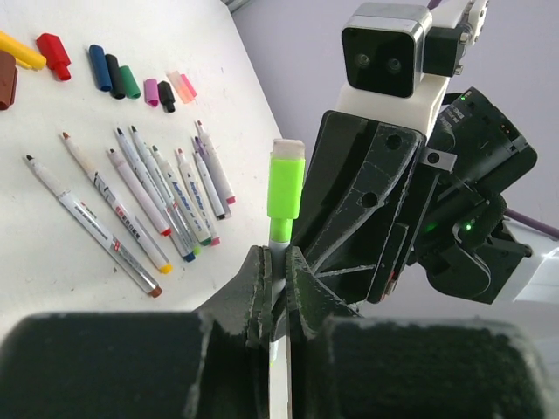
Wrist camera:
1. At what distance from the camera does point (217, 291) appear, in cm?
9cm
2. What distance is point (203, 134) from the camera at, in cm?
42cm
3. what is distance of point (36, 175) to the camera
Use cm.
22cm
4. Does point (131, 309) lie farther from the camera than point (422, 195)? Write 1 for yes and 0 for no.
1
